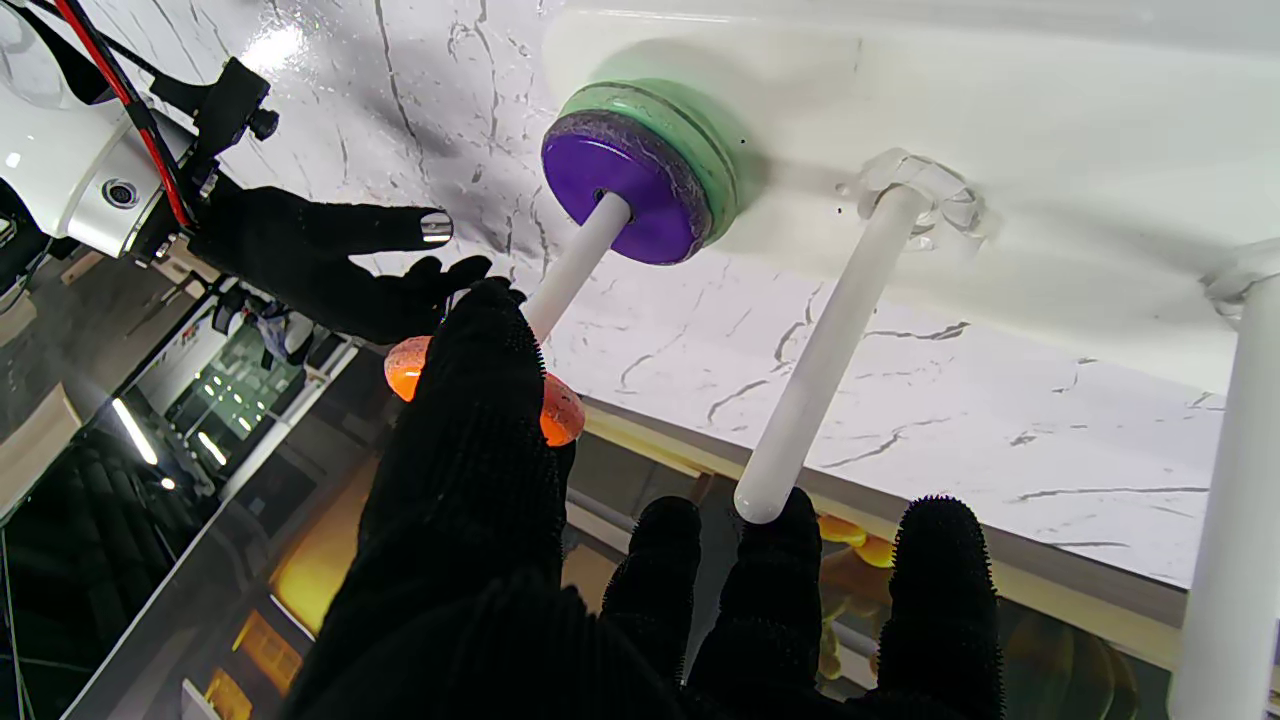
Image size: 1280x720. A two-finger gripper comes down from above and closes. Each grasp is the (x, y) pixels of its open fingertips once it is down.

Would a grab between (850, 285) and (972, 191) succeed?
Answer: Yes

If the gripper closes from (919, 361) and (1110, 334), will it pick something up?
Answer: No

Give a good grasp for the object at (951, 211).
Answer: [[886, 140], [909, 307]]

